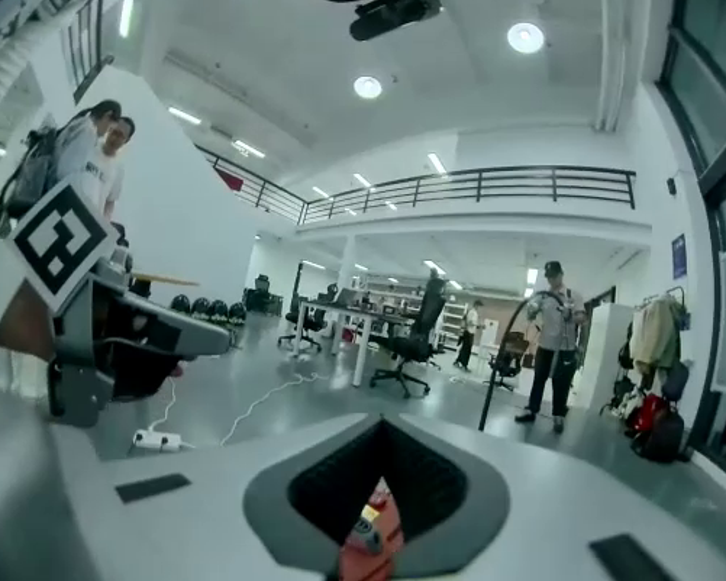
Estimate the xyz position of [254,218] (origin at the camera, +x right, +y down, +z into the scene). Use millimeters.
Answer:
(-2332, -1561, 4391)

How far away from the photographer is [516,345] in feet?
10.803

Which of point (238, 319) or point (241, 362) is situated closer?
point (241, 362)

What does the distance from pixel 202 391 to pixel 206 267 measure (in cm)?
299.4

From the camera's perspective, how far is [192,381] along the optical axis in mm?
1400

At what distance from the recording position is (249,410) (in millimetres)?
1260

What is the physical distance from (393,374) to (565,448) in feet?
5.762

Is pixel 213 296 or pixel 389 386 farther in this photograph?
pixel 213 296

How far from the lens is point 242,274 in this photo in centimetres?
428.8

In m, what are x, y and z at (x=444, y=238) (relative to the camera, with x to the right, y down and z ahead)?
(1.557, -1.028, 4.014)

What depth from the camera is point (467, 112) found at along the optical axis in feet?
11.908

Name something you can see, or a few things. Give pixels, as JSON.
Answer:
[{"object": "standing person", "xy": [549, 336]}]

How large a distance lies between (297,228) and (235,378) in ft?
18.203

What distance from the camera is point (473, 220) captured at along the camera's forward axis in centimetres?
331.3

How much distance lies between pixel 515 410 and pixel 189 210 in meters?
5.377

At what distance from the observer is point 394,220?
436.9 cm

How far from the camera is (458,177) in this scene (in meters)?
3.925

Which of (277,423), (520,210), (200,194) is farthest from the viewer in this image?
(200,194)
